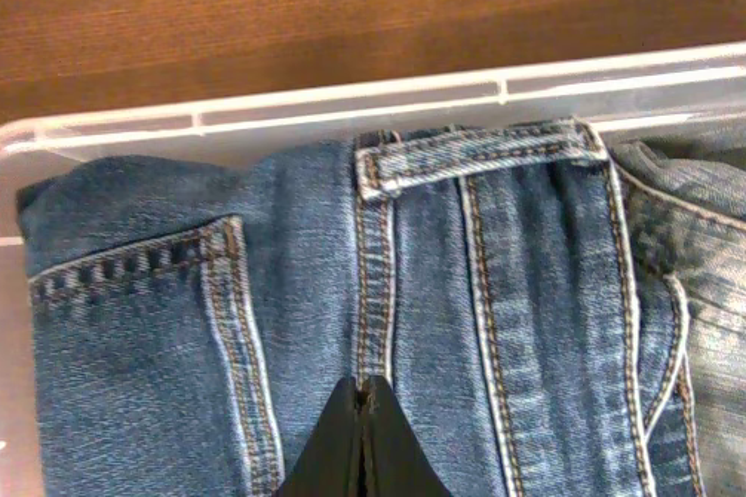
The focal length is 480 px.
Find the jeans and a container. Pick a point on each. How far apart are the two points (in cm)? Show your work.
Jeans: pixel (407, 257), depth ≈ 12.9 cm
Container: pixel (681, 91), depth ≈ 13.7 cm
Difference across the image ≈ 9.2 cm
Depth difference = 13.7 - 12.9 = 0.8 cm
Distance = √(difference across the image² + depth difference²) = √(9.2² + 0.8²) = 9.2 cm
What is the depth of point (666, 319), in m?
0.133
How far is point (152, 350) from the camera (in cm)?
13.2
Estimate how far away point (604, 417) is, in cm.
13.5
